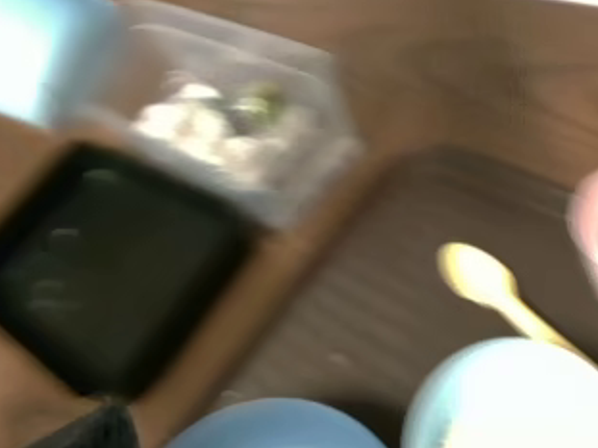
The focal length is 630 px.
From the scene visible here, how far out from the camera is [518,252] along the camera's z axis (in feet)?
1.409

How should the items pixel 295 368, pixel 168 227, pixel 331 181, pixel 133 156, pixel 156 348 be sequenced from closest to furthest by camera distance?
pixel 295 368 → pixel 156 348 → pixel 331 181 → pixel 168 227 → pixel 133 156

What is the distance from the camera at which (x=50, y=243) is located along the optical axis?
0.681 meters

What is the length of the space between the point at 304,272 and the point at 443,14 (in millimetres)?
310

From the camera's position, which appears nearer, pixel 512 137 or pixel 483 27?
pixel 512 137

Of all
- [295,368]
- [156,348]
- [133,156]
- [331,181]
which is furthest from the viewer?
[133,156]

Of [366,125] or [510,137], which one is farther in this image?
[366,125]

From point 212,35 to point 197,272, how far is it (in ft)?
0.761

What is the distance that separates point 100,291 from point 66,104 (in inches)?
14.82

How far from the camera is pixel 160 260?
595mm

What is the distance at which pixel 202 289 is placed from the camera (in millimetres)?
519

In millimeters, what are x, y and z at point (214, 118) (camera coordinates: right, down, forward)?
(-81, -106, 650)

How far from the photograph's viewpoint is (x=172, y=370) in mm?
518

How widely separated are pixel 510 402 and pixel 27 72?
0.982ft

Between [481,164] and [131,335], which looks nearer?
[481,164]

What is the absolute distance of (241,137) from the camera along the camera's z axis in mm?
626

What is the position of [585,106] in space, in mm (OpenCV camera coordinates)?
(233, -96, 478)

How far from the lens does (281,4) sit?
2.495 ft

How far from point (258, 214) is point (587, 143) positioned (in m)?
0.275

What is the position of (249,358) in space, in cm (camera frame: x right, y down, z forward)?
(-3.6, 10.2, 48.7)

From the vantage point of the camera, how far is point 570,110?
0.483 m

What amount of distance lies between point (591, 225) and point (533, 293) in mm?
90

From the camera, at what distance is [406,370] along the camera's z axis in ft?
1.380
